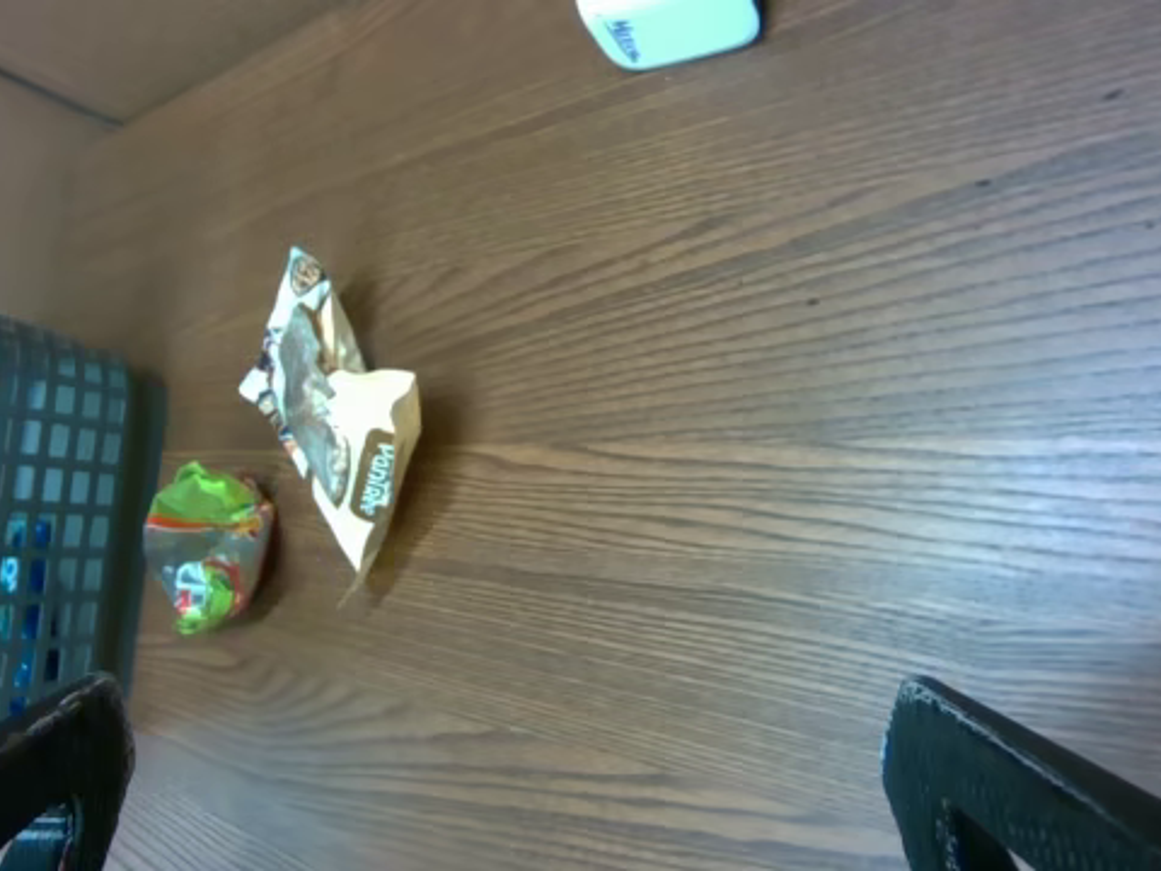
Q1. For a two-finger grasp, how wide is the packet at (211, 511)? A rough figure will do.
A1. 3 in.

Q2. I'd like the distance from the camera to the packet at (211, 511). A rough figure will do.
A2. 23 in.

